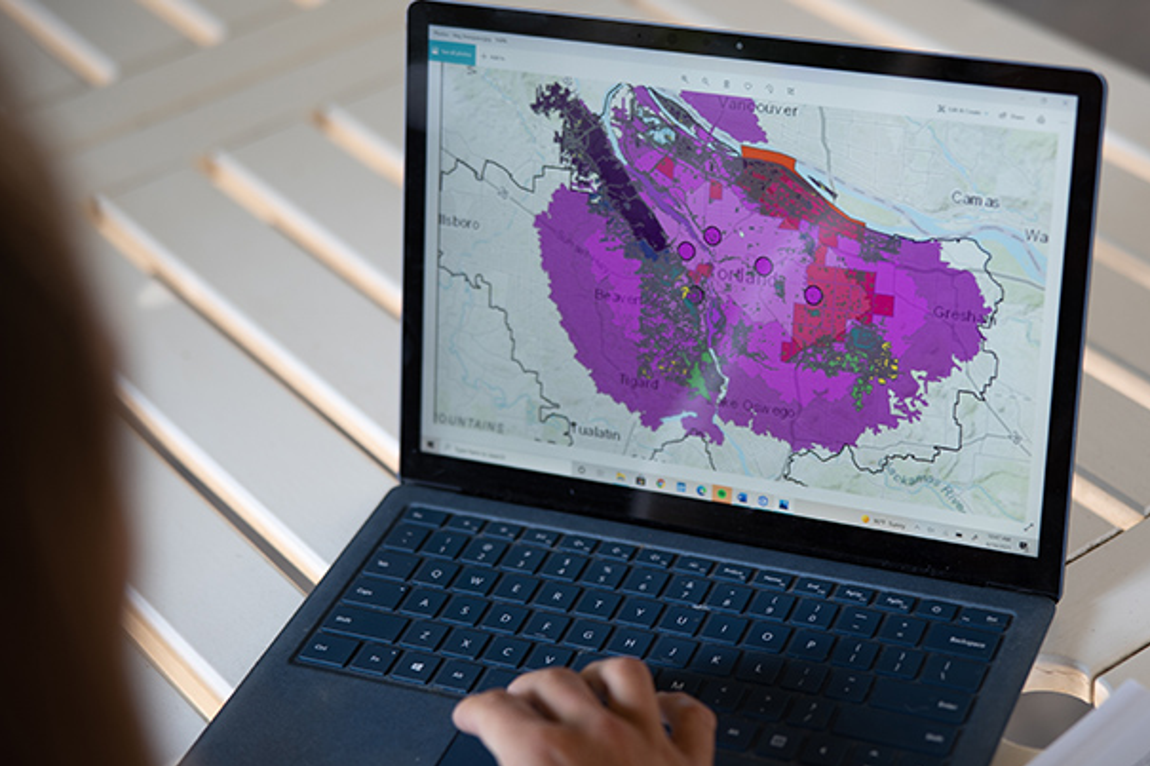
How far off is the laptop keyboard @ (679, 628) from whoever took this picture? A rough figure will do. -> The laptop keyboard @ (679, 628) appears at a camera distance of 0.93 meters.
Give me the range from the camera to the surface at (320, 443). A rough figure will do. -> Measured from the camera, the surface at (320, 443) is 1.07 meters away.
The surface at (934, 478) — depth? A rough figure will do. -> The distance between the lens and the surface at (934, 478) is 0.94 meters.
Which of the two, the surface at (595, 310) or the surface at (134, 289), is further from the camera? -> Of the surface at (595, 310) and the surface at (134, 289), the one farther from the camera is the surface at (134, 289).
